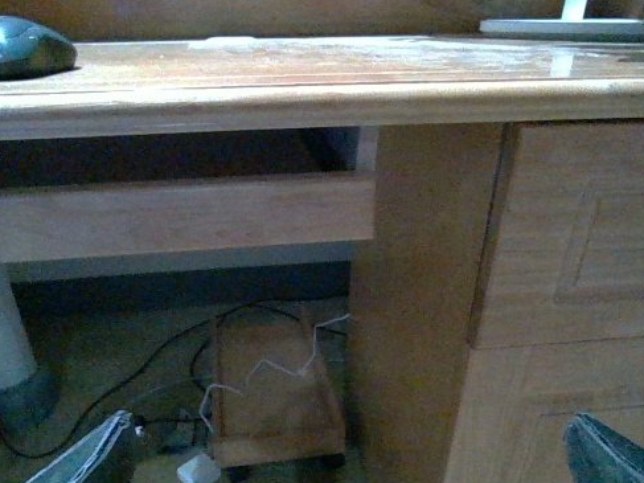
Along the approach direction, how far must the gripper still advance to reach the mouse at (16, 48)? 0.347 m
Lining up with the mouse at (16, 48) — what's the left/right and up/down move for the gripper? 0.217 m left and 0.048 m up
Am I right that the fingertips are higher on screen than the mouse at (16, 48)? no
